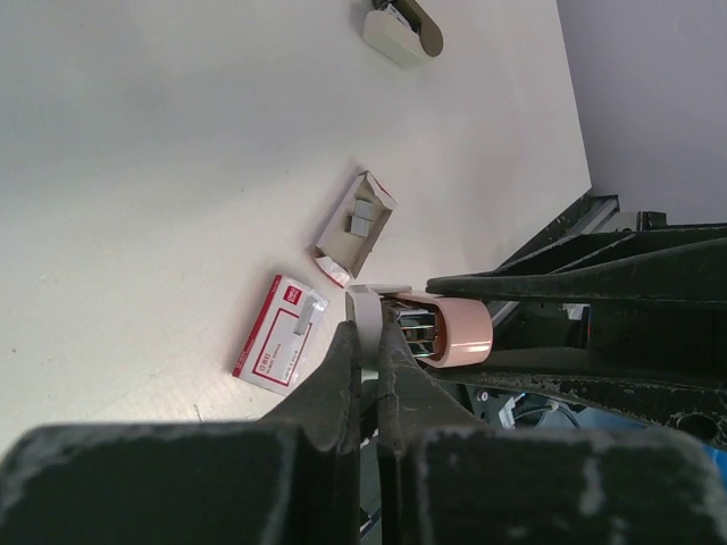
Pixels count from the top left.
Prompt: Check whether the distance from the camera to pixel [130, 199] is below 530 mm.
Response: Yes

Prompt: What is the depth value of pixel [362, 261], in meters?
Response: Its depth is about 0.355 m.

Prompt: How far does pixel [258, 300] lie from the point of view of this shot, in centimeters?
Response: About 30.9 cm from the camera.

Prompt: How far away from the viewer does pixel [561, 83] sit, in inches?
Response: It's about 22.5 in away.

